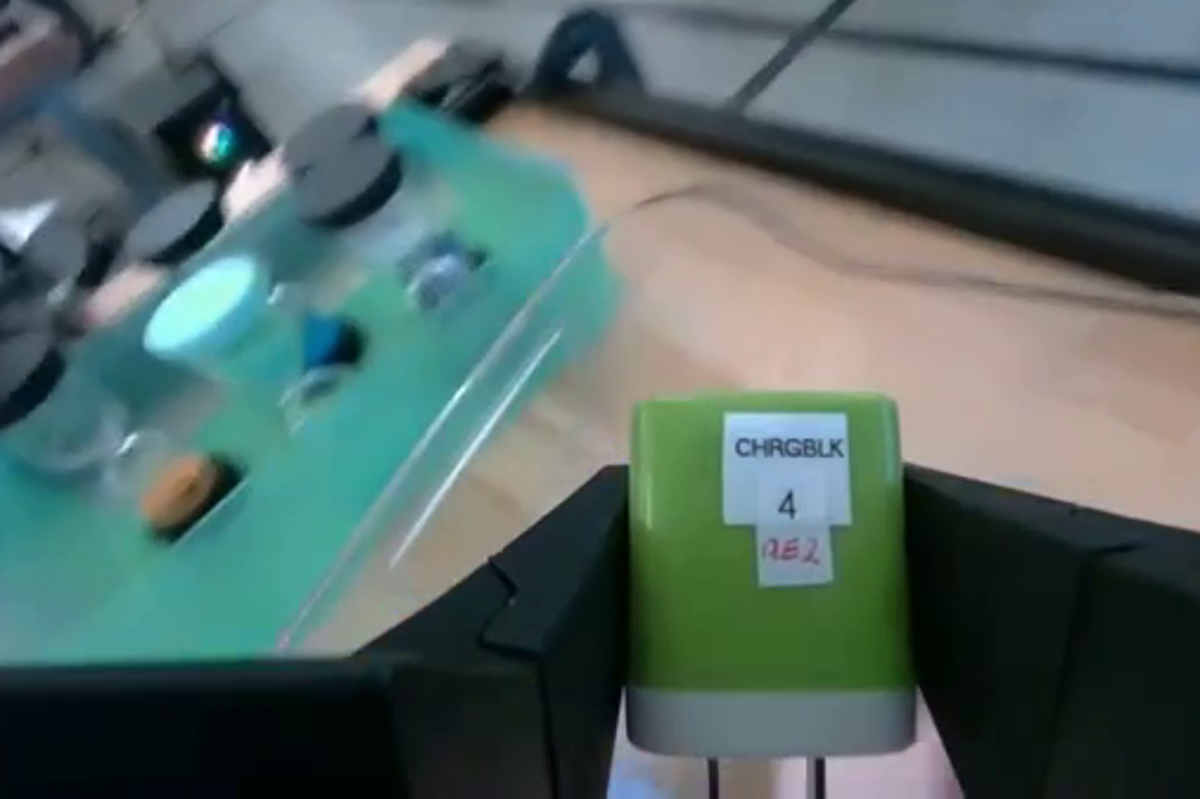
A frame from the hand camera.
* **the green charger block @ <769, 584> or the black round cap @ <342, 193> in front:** the green charger block
